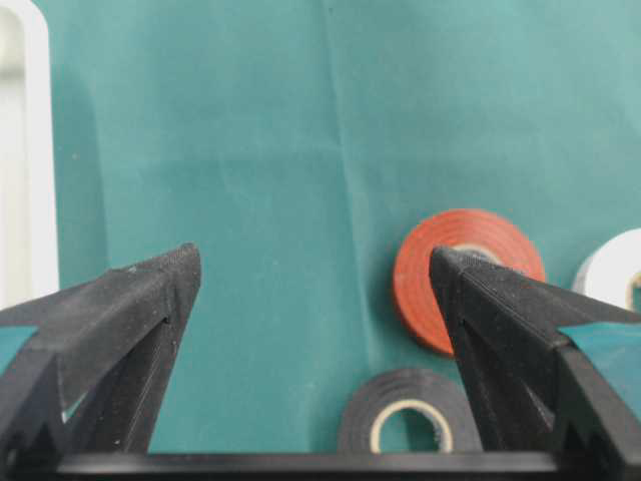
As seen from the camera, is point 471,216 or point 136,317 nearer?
point 136,317

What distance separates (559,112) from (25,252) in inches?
11.83

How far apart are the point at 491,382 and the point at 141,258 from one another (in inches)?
9.26

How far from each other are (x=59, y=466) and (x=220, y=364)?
0.752 feet

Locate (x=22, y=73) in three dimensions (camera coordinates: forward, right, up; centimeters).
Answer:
(35.8, -16.3, 9.1)

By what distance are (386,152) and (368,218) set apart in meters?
0.040

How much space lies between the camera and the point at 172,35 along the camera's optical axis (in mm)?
369

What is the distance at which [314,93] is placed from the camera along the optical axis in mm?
360

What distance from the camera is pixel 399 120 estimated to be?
0.356m

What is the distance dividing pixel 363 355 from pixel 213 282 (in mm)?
85

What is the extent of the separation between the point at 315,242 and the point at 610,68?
0.201m

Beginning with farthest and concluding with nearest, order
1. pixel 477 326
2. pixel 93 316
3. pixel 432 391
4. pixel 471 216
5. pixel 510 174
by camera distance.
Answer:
pixel 510 174
pixel 471 216
pixel 432 391
pixel 477 326
pixel 93 316

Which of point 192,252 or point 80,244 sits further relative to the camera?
point 80,244

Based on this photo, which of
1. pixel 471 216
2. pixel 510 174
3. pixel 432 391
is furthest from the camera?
pixel 510 174

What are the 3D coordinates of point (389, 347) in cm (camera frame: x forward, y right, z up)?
(32.0, 3.9, -5.6)

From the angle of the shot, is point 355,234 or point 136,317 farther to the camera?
point 355,234

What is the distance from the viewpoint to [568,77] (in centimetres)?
36.6

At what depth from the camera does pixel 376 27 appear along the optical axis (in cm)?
37.3

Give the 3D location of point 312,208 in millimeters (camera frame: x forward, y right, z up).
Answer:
(340, 1, 14)

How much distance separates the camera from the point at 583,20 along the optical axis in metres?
0.378

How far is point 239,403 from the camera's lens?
0.311 metres

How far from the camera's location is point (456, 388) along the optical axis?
296 mm

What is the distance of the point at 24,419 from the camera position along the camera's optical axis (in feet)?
0.292
